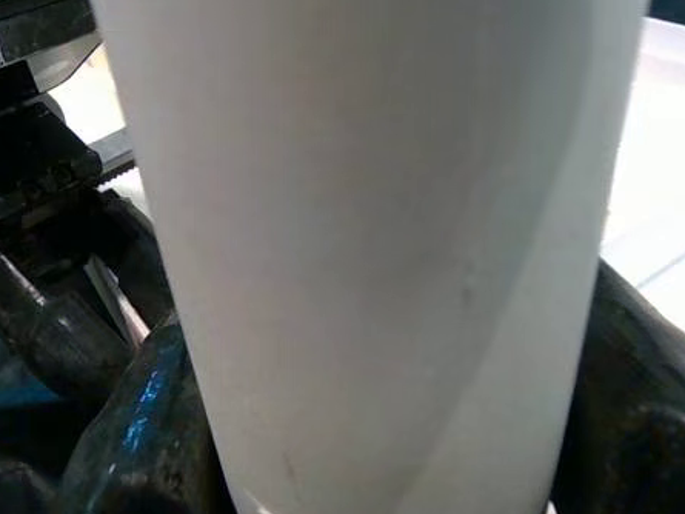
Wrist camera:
Comparing point (x=648, y=336) with point (x=48, y=196), the nearer to the camera is point (x=648, y=336).
Point (x=97, y=287) lies at roughly 7 inches from the camera.
Seen from the camera, point (x=51, y=71) lies at a depth of 5 inches.
Point (x=77, y=299) has a depth from the camera of 6 inches.
Seen from the camera, point (x=0, y=471) lies at a depth of 7 inches.
The estimated distance from point (x=77, y=299) to point (x=648, y=336) is 5 inches.
